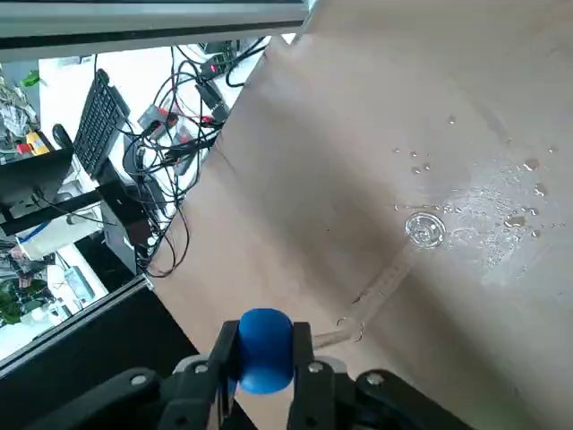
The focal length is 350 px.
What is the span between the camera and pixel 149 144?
0.871 metres

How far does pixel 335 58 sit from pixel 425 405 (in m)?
0.494

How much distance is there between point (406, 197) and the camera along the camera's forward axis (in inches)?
20.58

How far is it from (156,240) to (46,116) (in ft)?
2.216

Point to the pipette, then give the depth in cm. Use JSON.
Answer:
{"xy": [266, 366], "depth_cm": 12.9}

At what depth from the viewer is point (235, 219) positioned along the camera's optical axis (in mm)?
815

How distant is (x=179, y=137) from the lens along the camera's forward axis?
80.8 centimetres

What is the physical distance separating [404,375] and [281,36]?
26.08 inches

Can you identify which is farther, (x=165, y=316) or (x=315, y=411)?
(x=165, y=316)

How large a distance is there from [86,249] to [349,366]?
170.6cm

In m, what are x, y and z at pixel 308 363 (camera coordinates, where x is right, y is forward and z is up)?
(0.007, 0.112, -0.047)

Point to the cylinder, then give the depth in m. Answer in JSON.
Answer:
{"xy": [424, 230], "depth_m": 0.528}

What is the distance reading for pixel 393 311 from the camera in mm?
635

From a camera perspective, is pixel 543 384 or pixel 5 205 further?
pixel 5 205

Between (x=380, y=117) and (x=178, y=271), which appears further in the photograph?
(x=178, y=271)

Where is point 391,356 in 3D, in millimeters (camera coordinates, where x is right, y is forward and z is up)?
(207, 688, -280)

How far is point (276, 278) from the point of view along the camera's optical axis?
2.677ft

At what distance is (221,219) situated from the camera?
0.852 meters

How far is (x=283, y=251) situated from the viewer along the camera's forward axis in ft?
2.484
